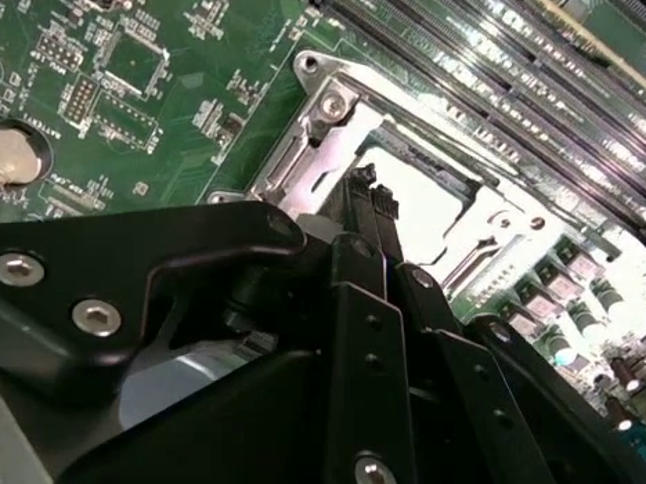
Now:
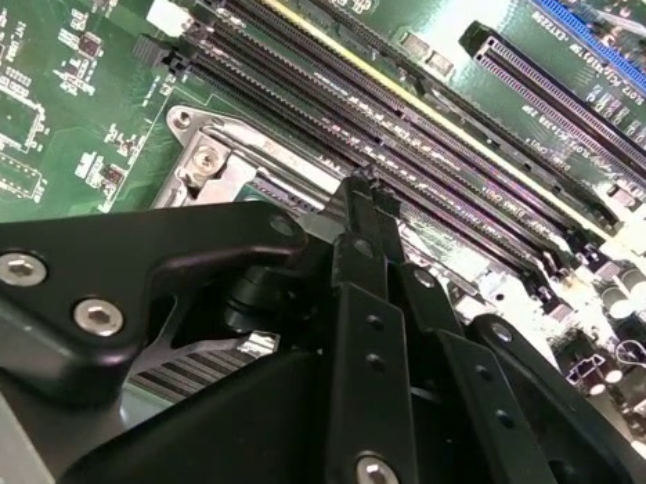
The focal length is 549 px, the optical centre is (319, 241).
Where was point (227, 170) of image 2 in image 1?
[354, 117]
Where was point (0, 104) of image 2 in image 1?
[125, 49]
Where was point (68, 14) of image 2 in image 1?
out of view
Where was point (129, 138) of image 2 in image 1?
[252, 85]
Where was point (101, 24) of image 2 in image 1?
out of view
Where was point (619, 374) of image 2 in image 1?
out of view
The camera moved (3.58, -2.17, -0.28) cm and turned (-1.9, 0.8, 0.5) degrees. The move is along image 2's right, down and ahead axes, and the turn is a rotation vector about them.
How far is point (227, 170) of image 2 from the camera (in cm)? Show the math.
In image 1: (354, 117)
Lens distortion: small
Corrected for the turn = (354, 117) rotated by (1.9, -0.8, -0.5) degrees = (345, 98)
Disparity in x = 345 - 227 = 118 px
Pixels from centre = 345 - 319 = 26 px
Depth = (focal length * move right - pixels from centre * move ahead) / disparity = (549 * 3.58 - 26 * (-0.28)) / 118 = (1965.42 - (-7.28)) / 118 = 1972.7 / 118 = 16.7 cm
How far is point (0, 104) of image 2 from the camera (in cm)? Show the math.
In image 1: (125, 49)
Lens distortion: small
Corrected for the turn = (125, 49) rotated by (1.9, -0.8, -0.5) degrees = (112, 29)
Disparity in x = 112 - 0 = 112 px
Pixels from centre = 112 - 319 = -207 px
Depth = (focal length * move right - pixels from centre * move ahead) / disparity = (549 * 3.58 - (-207) * (-0.28)) / 112 = (1965.42 - 57.96) / 112 = 1907.46 / 112 = 17.0 cm
